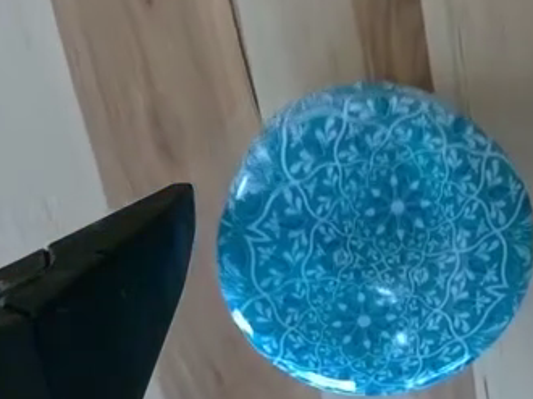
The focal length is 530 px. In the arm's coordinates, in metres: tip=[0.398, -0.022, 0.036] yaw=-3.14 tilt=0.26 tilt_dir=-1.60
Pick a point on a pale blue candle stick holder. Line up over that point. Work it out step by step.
Pale blue candle stick holder: at (375, 239)
Spot straight below the gripper: (380, 220)
Gap right in the image: about -0.002 m
Gap up in the image: about 0.000 m
Image right, in the arm's axes = (cos(yaw), sin(yaw)) = (cos(-3.14), sin(-3.14)) = (-1.000, -0.002)
Image up, in the arm's axes = (-sin(yaw), cos(yaw)) = (0.002, -1.000)
Move = gap right * image right + gap up * image up = -0.002 * (-1.000, -0.002) + 0.000 * (0.002, -1.000) = (0.002, 0.000) m
New position = tip + move = (0.398, -0.022) + (0.002, 0.000) = (0.400, -0.022) m
Distance to move = sqrt(0.002^2 + 0.000^2) = 0.002 m
Lined up already (within 0.02 m)? 0.002 < 0.02, so yes
